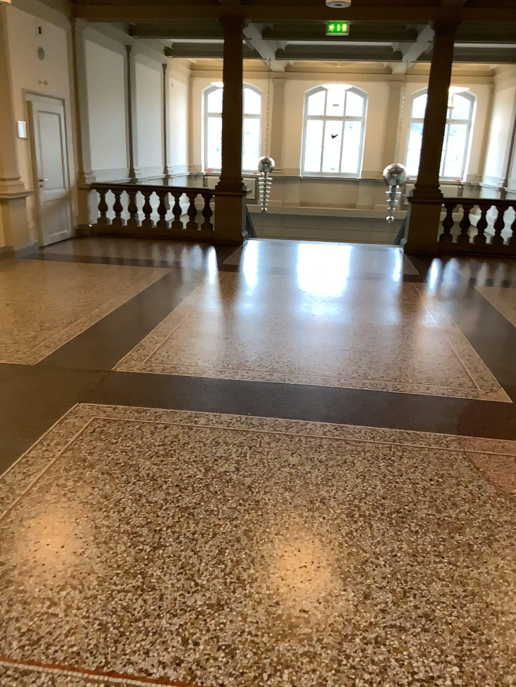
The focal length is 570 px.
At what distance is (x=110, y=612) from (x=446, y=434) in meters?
2.11

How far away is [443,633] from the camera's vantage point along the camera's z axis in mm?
1903

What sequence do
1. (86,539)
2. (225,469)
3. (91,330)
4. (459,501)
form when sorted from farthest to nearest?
1. (91,330)
2. (225,469)
3. (459,501)
4. (86,539)

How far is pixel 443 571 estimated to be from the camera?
2.18m

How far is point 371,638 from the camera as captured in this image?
6.13ft

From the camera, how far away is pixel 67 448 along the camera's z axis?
298cm

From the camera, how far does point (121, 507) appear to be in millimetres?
2502

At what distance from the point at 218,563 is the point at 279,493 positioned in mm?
550

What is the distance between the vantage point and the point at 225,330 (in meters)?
4.98

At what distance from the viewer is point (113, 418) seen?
332 centimetres

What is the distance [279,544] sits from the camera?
2299 millimetres

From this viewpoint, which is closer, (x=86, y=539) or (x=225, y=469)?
(x=86, y=539)

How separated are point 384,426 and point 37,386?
7.29ft

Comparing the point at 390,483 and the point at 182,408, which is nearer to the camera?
the point at 390,483

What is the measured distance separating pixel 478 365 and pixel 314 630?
3.00 metres

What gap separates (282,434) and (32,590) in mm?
1554

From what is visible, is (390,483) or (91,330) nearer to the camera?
(390,483)

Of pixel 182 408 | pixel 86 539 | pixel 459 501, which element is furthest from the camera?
pixel 182 408

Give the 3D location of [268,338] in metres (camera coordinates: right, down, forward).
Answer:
(0.10, 0.02, 4.80)

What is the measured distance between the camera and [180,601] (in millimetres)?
1993

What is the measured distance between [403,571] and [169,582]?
34.6 inches

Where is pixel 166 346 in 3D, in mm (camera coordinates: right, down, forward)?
(-718, 81, 4547)

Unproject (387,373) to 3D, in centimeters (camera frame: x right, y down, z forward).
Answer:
(94, 27, 414)
